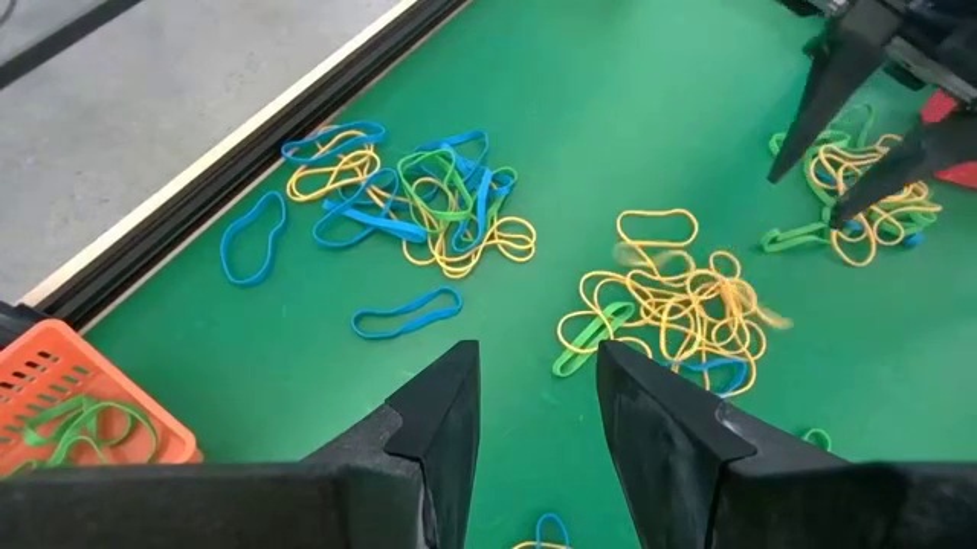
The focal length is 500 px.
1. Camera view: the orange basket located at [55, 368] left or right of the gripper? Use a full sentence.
To bring the tool in line with the orange basket located at [55, 368], nudge it left.
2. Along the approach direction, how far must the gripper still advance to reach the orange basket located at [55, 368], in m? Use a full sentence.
Moving straight along its axis, the tool tip reaches the level of the orange basket located at [55, 368] after 0.145 m.
